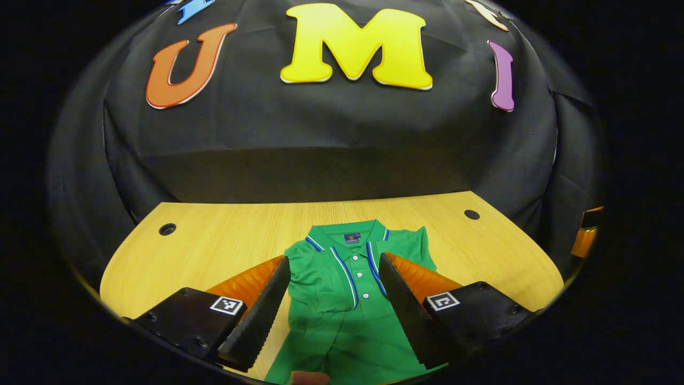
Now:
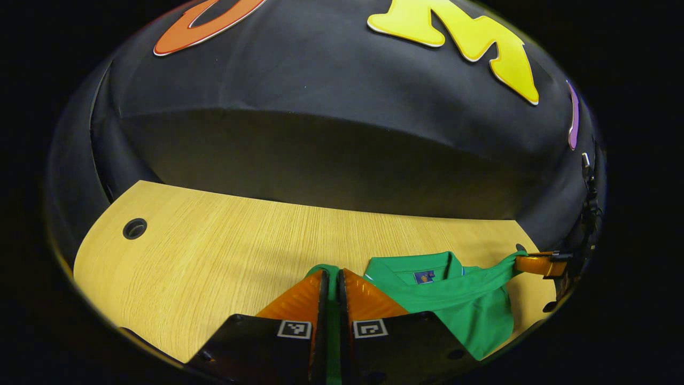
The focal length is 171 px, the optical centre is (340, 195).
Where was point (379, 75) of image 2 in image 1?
[291, 117]
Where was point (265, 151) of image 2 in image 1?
[243, 172]
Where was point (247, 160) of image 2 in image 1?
[233, 178]
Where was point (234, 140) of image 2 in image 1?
[224, 167]
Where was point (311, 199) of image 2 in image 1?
[276, 199]
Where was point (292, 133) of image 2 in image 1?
[255, 159]
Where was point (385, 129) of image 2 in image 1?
[304, 146]
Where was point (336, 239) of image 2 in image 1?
[294, 221]
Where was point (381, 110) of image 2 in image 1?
[298, 137]
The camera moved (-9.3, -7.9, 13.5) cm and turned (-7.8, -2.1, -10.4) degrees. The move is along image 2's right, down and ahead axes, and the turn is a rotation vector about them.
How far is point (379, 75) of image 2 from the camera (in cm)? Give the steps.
In image 1: (291, 117)
Lens distortion: too large to triangulate
Estimated depth ≈ 13.9 cm
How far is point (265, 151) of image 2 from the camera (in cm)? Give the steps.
In image 1: (243, 172)
Lens distortion: too large to triangulate
Estimated depth ≈ 21.2 cm
